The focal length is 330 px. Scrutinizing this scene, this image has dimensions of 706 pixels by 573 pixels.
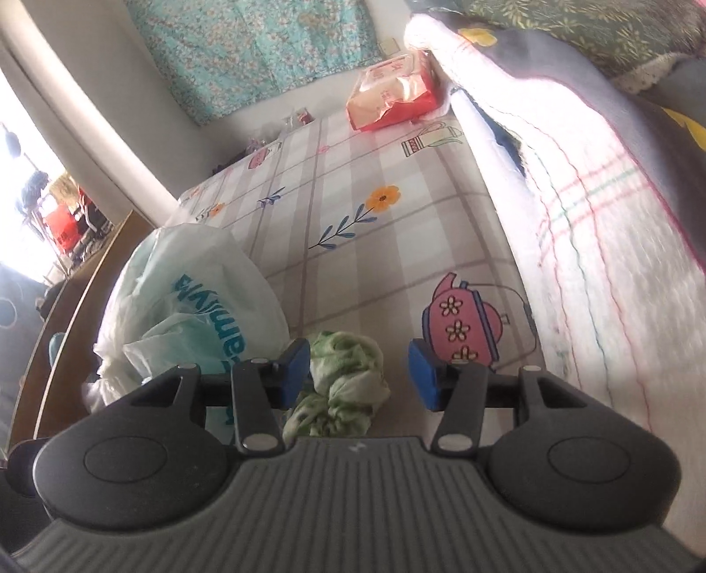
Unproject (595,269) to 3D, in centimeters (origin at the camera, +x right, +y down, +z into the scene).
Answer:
(10.9, -0.1, 12.3)

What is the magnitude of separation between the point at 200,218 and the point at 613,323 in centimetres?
62.1

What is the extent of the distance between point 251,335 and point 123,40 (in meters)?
2.481

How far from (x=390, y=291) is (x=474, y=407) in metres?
0.177

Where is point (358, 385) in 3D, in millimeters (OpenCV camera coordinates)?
(1, 48, 136)

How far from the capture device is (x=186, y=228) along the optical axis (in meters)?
0.286

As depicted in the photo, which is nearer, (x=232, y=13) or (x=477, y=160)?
(x=477, y=160)

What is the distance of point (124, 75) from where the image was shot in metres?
1.406

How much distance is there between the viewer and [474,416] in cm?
6.5

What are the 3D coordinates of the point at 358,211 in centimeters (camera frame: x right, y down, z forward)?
(0.1, -6.2, 33.2)

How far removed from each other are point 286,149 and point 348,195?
0.922 feet

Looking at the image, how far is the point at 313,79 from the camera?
1787 mm

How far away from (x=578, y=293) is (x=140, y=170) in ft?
6.834

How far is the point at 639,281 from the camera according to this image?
10.3 centimetres

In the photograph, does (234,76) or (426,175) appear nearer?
(426,175)

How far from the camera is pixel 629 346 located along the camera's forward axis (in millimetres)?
97

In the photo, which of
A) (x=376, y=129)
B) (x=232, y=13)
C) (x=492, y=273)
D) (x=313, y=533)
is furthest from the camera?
(x=232, y=13)

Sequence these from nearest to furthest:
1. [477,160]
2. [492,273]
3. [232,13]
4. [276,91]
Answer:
[492,273] < [477,160] < [232,13] < [276,91]

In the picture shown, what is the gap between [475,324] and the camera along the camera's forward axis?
0.194 meters

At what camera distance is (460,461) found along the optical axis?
0.170 ft

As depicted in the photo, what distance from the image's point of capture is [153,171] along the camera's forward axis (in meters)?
1.598

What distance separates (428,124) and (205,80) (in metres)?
2.047

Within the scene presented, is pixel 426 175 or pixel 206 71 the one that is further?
pixel 206 71
